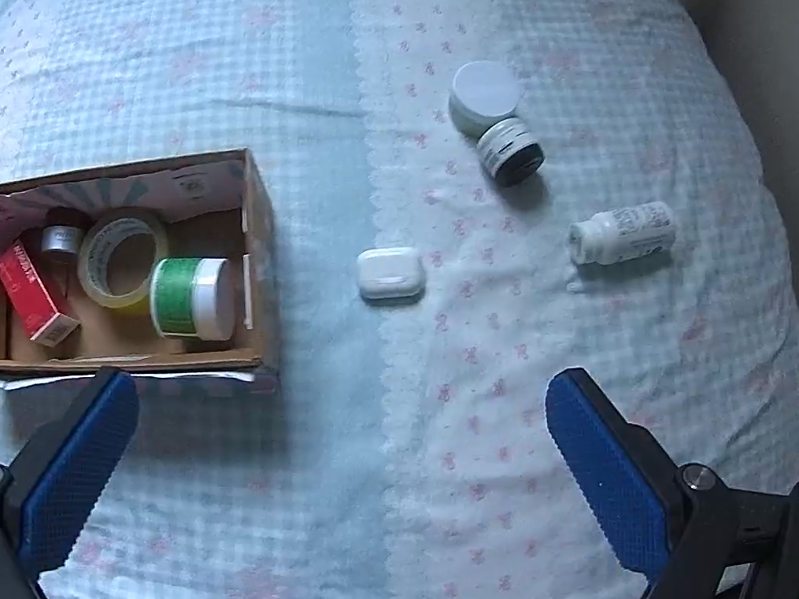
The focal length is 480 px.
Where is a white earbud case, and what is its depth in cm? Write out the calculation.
Position in the image: (390, 274)
Edge pixels: (358, 277), (425, 274)
Span in the image = √((425 - 358)² + (277 - 274)²) = 67 px
Actual span ≈ 5.7 cm
Depth = focal length × actual span / span in the image = 480 × 5.7 / 67 = 40.8 cm
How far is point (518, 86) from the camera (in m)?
0.43
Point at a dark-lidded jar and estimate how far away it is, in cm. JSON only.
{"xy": [508, 152], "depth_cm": 39.9}
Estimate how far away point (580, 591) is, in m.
0.29
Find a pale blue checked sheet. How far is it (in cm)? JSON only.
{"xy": [197, 52], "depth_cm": 51.0}
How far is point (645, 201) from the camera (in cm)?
41.7
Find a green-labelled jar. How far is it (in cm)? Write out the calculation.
Position in the image: (190, 300)
Edge pixels: (149, 299), (234, 299)
Span in the image = 234 - 149 = 85 px
Actual span ≈ 6.6 cm
Depth = focal length × actual span / span in the image = 480 × 6.6 / 85 = 37.3 cm
